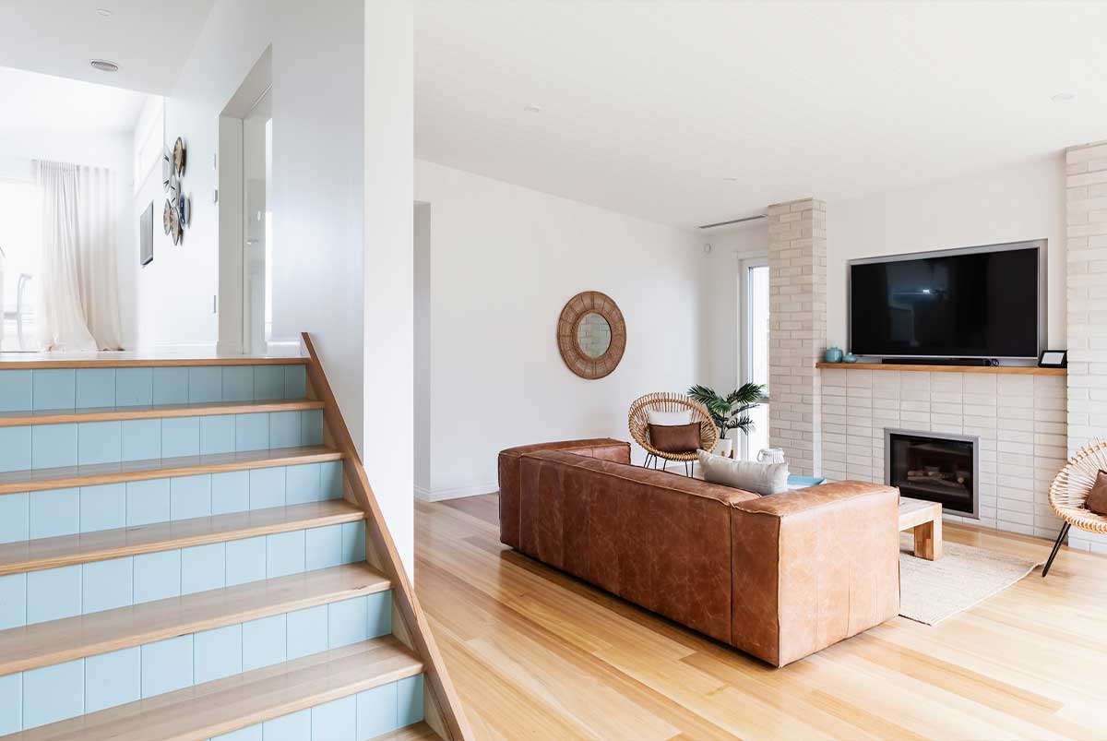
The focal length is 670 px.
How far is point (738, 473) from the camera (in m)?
2.97
